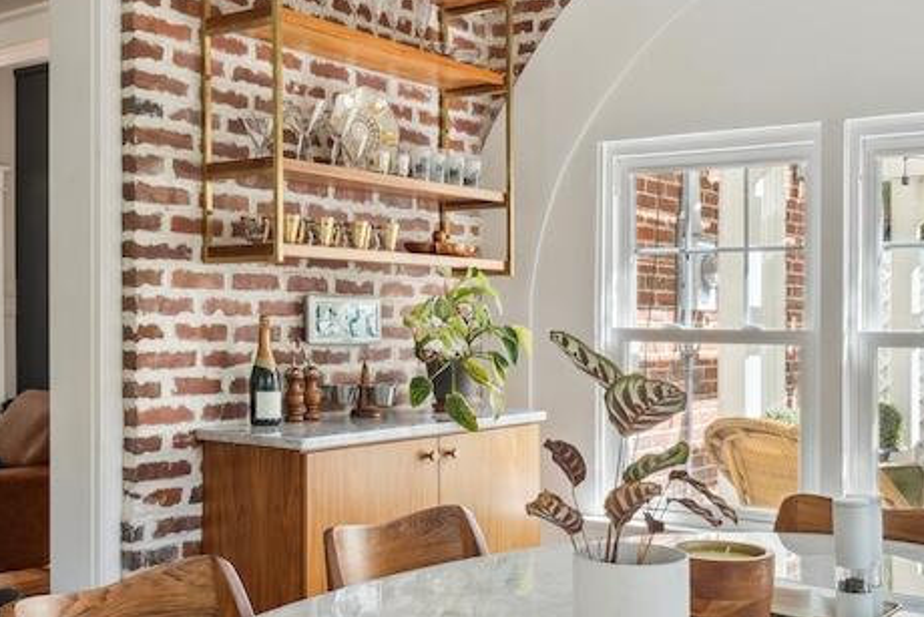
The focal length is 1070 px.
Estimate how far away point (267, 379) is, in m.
2.976
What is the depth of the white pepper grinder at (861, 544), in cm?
181.5
